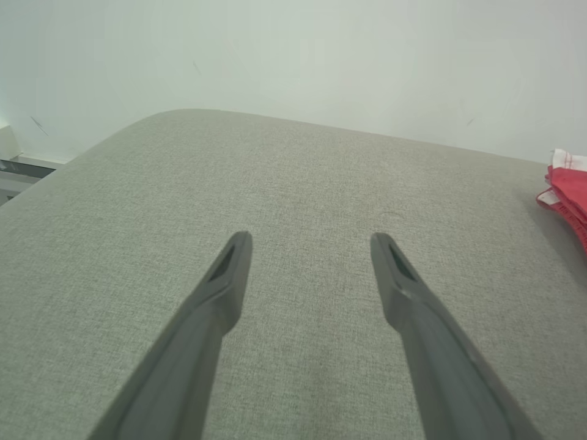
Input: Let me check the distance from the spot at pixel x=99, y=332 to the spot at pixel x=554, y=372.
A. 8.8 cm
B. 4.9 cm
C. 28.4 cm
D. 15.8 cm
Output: C
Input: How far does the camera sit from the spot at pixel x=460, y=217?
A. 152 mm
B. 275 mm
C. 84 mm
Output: B
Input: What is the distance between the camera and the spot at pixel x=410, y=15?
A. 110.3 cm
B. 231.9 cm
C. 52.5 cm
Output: C
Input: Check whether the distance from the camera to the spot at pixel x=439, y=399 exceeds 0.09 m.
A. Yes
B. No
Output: B
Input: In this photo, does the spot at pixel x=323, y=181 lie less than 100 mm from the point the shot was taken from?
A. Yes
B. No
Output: B
